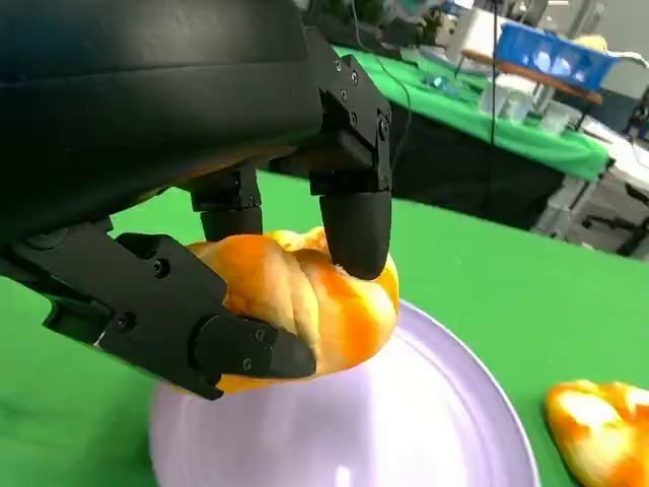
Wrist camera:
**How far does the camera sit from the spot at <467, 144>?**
Approx. 84 centimeters

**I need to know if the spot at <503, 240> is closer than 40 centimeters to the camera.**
No

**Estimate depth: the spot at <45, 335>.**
Approx. 22 centimeters

